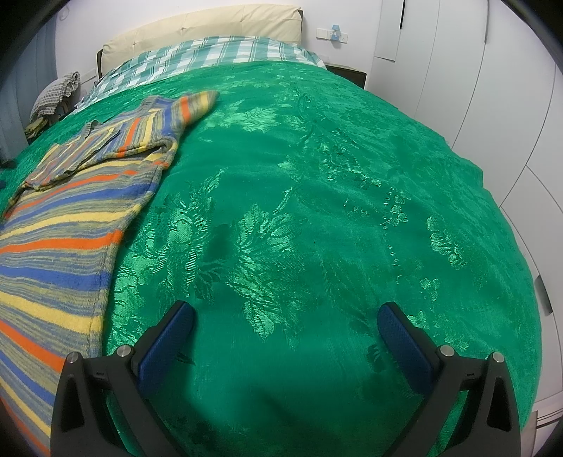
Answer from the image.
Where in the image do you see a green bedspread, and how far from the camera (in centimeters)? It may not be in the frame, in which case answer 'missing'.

<317, 176>, 15.4 centimetres

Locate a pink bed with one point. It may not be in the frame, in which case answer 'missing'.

missing

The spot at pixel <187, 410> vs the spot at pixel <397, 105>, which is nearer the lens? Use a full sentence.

For the spot at pixel <187, 410> versus the spot at pixel <397, 105>, closer to the camera is the spot at pixel <187, 410>.

